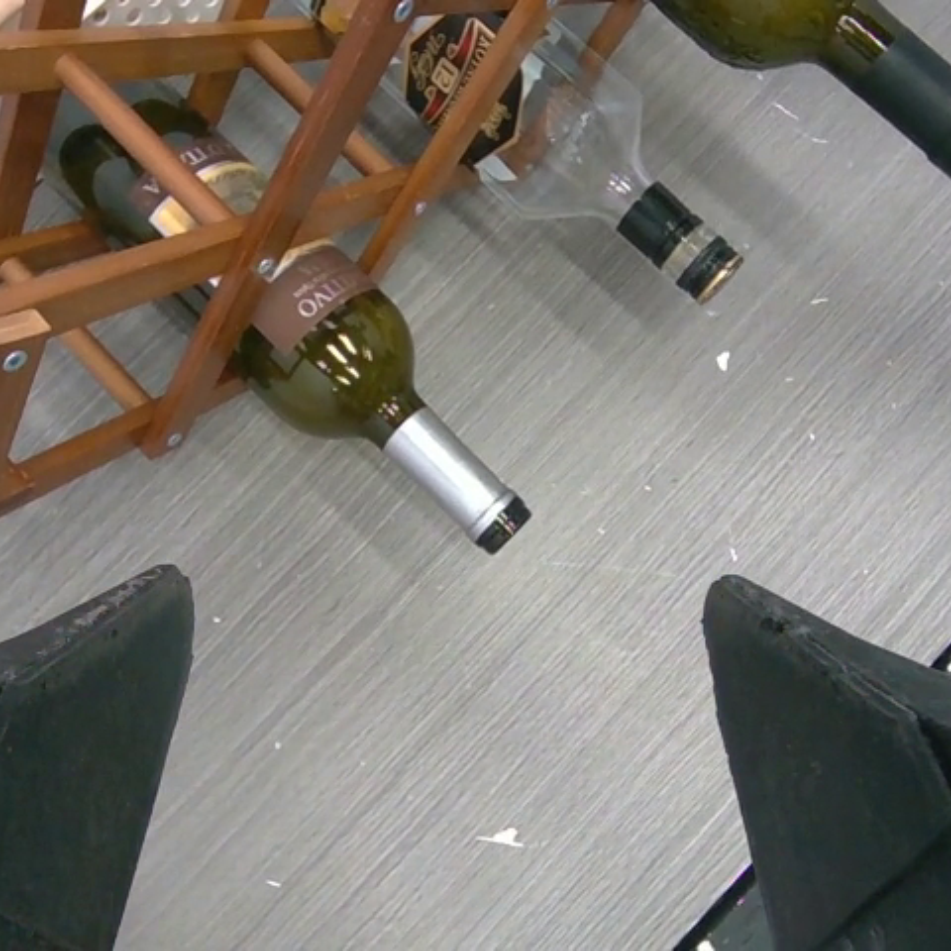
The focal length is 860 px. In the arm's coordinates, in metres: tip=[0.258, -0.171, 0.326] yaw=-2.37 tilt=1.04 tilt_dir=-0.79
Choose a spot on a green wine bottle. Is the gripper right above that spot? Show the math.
Green wine bottle: at (321, 357)
Where the gripper would land: (459, 612)
Error right in the image ~ -0.057 m
Error up in the image ~ 0.105 m
Image right, in the arm's axes = (cos(yaw), sin(yaw)) = (cos(-2.37), sin(-2.37)) = (-0.717, -0.697)
Image up, in the arm's axes = (-sin(yaw), cos(yaw)) = (0.697, -0.717)
Move = error right * image right + error up * image up = -0.057 * (-0.717, -0.697) + 0.105 * (0.697, -0.717) = (0.114, -0.036) m
New position = tip + move = (0.258, -0.171) + (0.114, -0.036) = (0.372, -0.207) m
Length of the move = sqrt(0.114**2 + (-0.036)**2) = 0.120 m
Lined up (within 0.02 m)? 0.120 >= 0.02, so no
